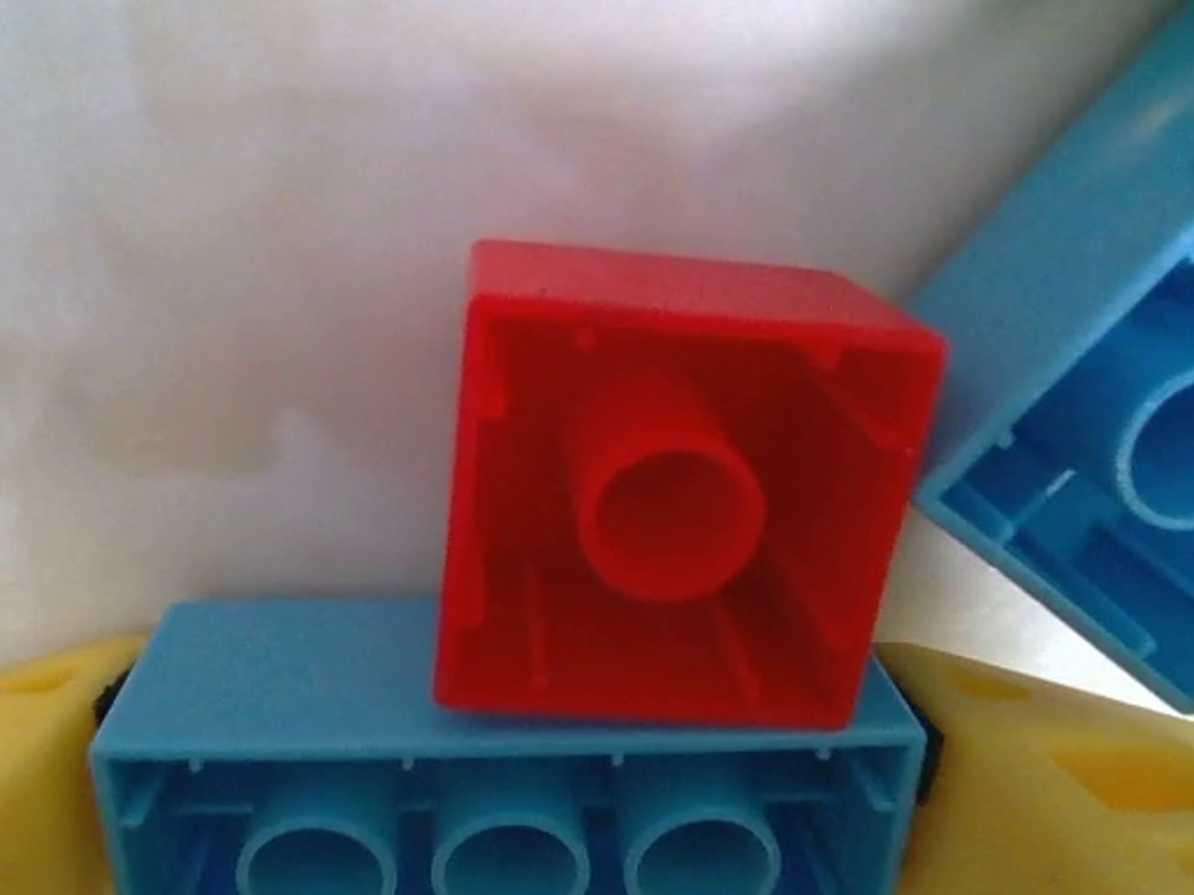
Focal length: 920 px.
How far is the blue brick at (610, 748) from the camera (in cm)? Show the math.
Physical size ~ 6.5 cm
Edge pixels: (93, 748), (921, 748)
Apparent size = 921 - 93 = 828 px
Depth = focal length * physical size / apparent size = 920 * 6.5 / 828 = 7.2 cm
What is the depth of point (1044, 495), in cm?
7.1
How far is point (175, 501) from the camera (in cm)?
8.8
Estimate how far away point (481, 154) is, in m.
0.078
